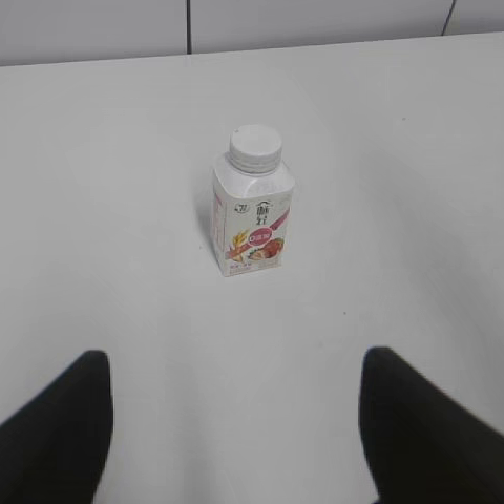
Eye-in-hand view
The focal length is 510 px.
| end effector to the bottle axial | 9.6 inches |
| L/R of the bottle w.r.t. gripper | right |
